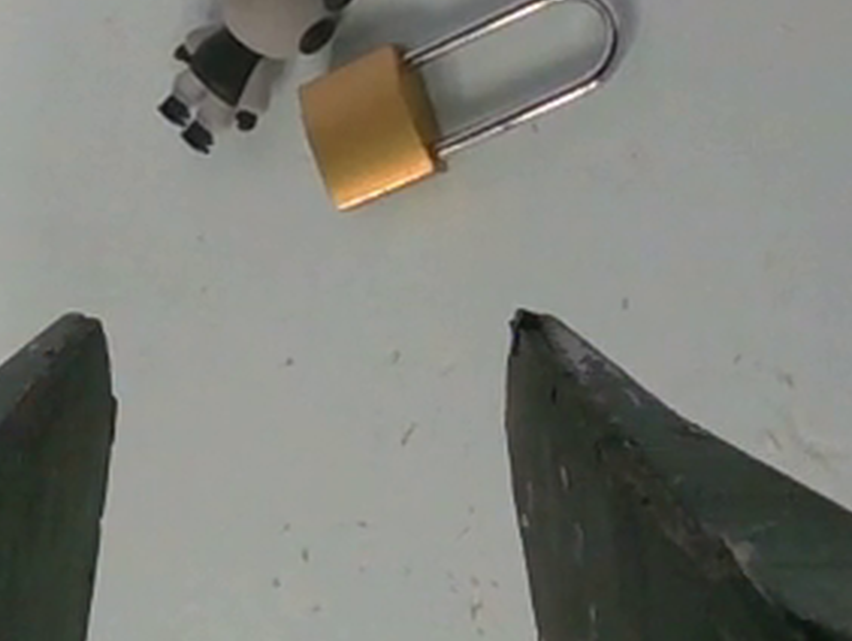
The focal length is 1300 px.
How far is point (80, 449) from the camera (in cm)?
12.5
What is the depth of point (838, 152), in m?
0.24
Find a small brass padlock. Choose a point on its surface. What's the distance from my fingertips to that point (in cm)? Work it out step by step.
Where the fingertips would meet: at (308, 342), depth ≈ 14.9 cm
Small brass padlock: at (370, 113), depth ≈ 27.9 cm
Forward = object depth − fingertip depth = 27.9 − 14.9 = 13.0 cm
Right of the fingertips ≈ 1.3 cm
Down from the fingertips ≈ -3.4 cm
Straight-line distance = √(forward² + right² + down²) = √(13.0² + 1.3² + (-3.4)²) = 13.5 cm
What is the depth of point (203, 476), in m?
0.32
